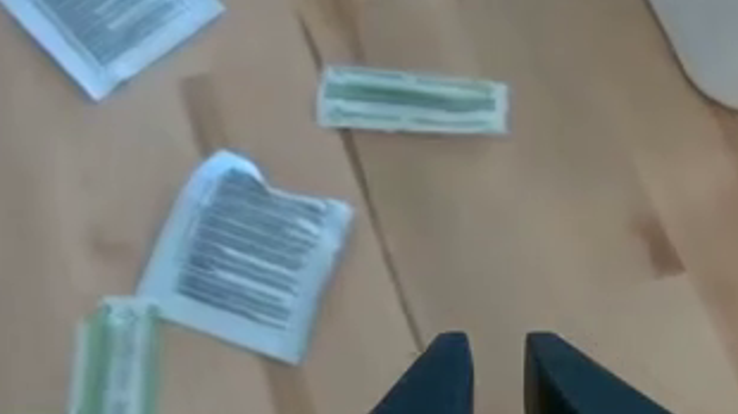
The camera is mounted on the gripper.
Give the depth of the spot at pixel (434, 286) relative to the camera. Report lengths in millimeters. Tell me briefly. Depth: 230 millimetres.
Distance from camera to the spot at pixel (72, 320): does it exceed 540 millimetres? no
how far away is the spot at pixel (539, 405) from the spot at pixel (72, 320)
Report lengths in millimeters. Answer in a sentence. I get 169 millimetres.
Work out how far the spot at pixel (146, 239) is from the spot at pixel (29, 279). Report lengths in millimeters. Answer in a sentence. That's roughly 34 millimetres.
